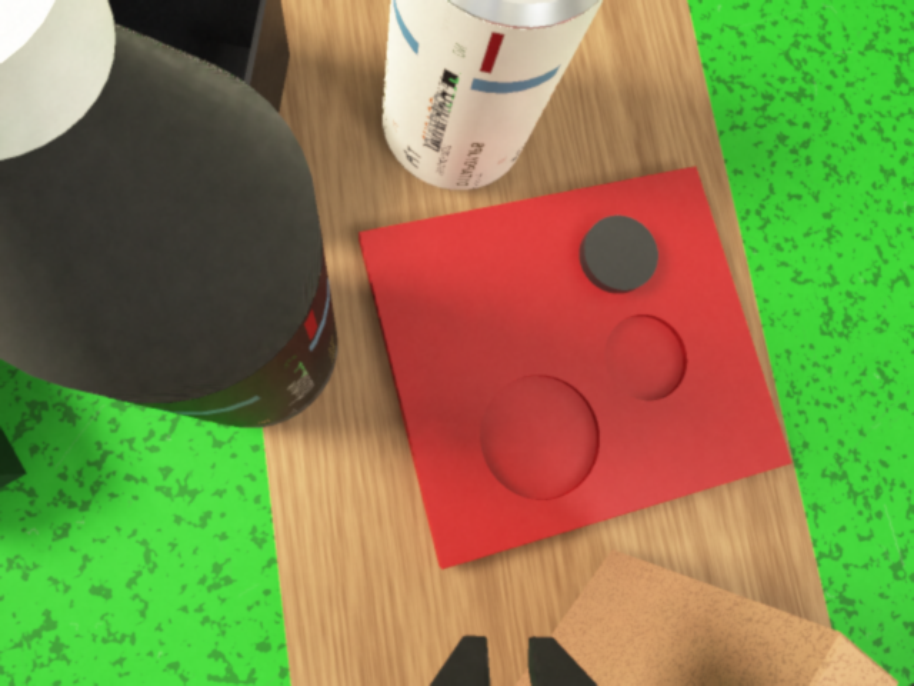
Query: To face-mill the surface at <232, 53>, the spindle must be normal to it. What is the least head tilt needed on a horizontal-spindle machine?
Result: around 89°
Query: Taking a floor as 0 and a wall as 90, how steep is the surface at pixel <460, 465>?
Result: around 0°
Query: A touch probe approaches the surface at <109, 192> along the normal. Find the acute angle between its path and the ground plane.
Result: around 27°
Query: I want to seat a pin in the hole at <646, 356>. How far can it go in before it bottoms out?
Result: around 0.4 cm
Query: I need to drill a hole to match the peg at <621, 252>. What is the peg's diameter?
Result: around 3.4 cm
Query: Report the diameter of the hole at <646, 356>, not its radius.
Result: around 3.9 cm
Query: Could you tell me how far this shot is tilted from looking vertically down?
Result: around 13°
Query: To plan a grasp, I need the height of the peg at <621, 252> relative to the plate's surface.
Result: around 0.7 cm
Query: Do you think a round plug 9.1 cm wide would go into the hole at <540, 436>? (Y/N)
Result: N
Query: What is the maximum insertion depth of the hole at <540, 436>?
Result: around 0.4 cm
